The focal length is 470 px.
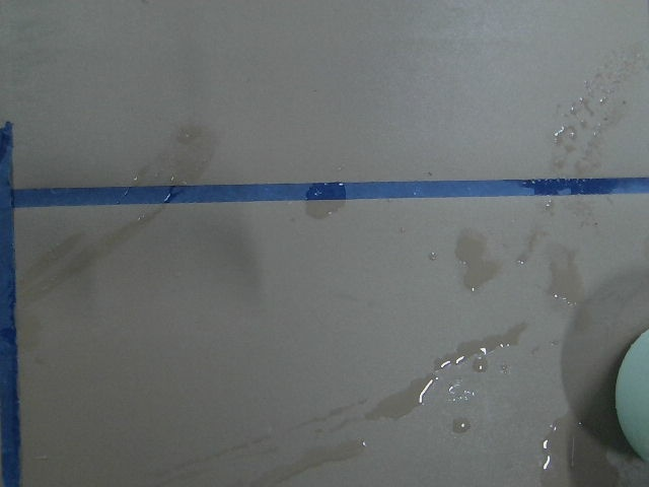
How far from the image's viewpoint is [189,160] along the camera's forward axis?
266mm

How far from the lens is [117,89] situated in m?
0.262

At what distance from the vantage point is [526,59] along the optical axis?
0.292 meters

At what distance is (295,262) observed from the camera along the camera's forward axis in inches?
10.71

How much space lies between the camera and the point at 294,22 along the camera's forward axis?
275 millimetres

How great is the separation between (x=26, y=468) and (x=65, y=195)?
148 millimetres

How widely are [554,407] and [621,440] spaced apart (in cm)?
5.1

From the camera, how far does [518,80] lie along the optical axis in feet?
0.956

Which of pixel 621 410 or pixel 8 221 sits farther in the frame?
pixel 621 410

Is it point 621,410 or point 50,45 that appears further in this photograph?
point 621,410

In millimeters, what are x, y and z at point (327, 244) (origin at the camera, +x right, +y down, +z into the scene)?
(1, -1, 275)

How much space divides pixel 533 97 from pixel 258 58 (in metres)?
0.170

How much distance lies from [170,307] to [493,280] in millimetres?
190

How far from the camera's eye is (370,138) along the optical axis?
0.279 meters

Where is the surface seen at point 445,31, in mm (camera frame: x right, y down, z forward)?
(73, -130, 286)

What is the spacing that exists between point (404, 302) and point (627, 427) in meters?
0.153

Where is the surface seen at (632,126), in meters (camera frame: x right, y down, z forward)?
(0.197, -0.077, 0.300)

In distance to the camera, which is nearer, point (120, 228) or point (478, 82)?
point (120, 228)

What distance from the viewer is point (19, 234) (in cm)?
25.4

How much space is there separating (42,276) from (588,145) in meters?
0.332

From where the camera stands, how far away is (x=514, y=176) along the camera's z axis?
0.951 ft
